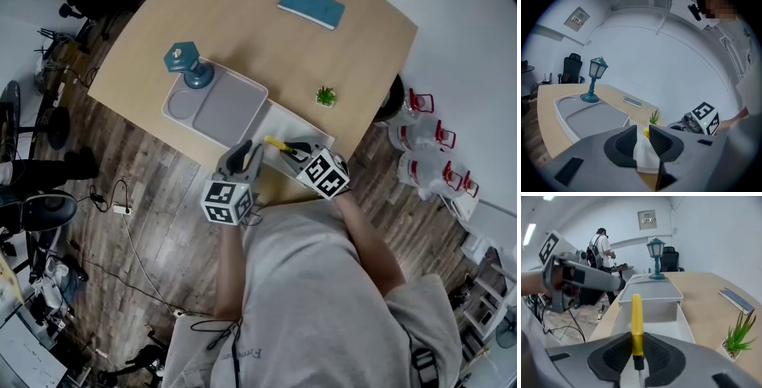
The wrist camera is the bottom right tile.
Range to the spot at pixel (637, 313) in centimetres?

11.1

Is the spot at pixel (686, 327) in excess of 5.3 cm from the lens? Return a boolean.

true

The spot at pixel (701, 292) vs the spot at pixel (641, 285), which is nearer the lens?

spot at pixel (641, 285)

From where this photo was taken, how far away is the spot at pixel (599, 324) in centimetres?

23.5

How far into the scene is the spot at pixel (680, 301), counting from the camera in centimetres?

19.2

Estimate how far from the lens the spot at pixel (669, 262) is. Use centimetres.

177.3

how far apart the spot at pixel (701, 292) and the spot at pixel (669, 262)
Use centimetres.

165.1

